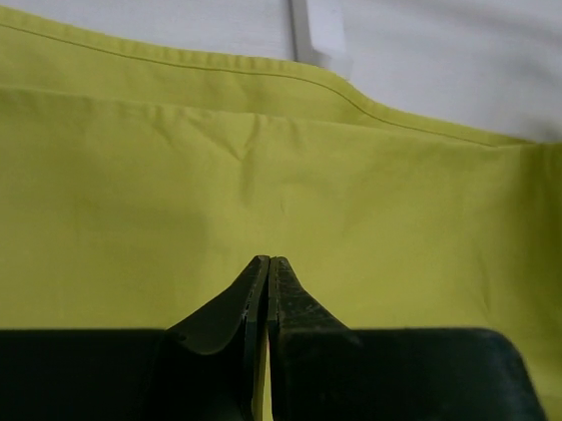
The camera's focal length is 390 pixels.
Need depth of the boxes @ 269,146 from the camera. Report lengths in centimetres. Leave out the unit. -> No boxes visible
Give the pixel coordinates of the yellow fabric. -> 261,155
